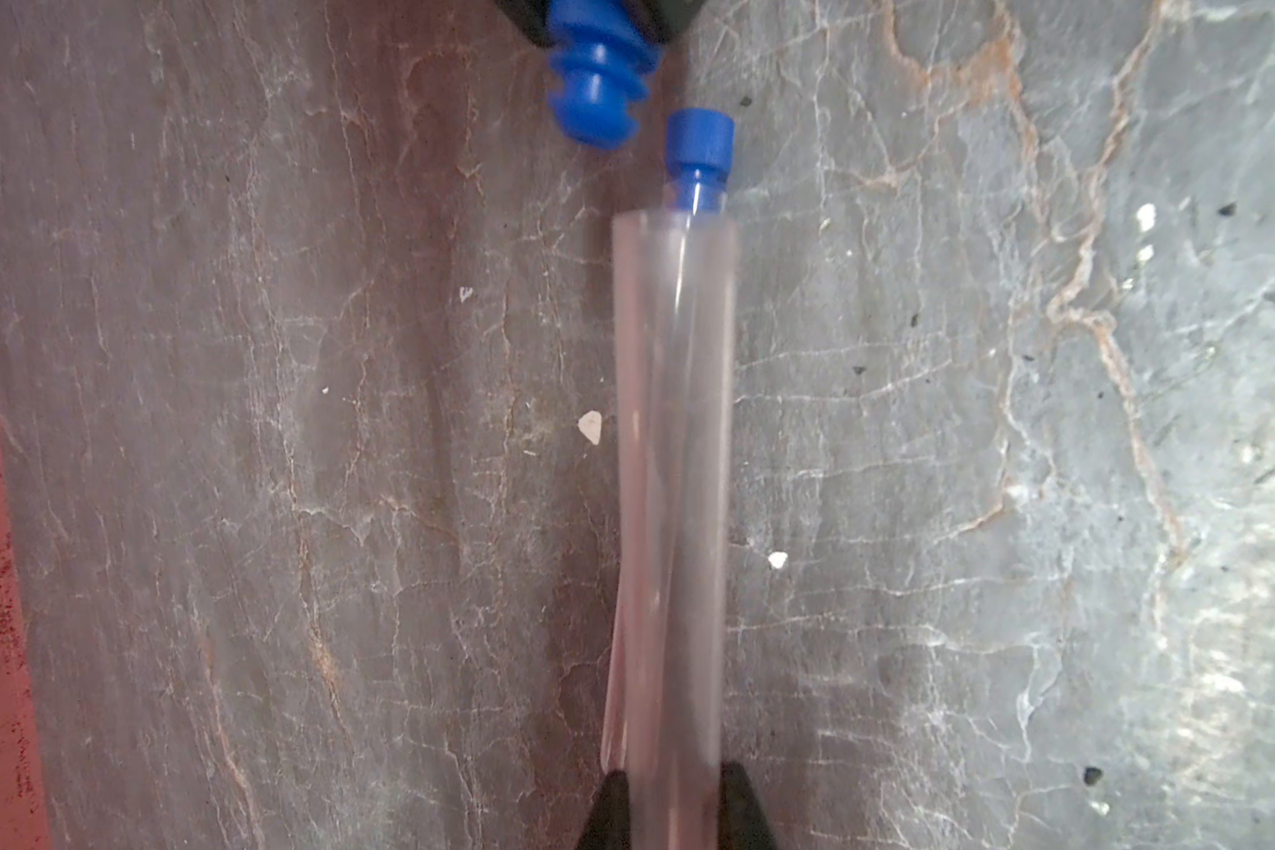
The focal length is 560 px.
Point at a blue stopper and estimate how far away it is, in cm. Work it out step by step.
Position in the image: (601, 59)
Opposite edges: (556, 71), (651, 71)
Span in pixels = 651 − 556 = 95 px
True span ≈ 1.3 cm
Depth = focal length × true span ÷ span in pixels = 560 × 1.3 ÷ 95 = 7.7 cm
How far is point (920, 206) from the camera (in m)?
0.117
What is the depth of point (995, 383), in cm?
11.5
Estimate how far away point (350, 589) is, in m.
0.221
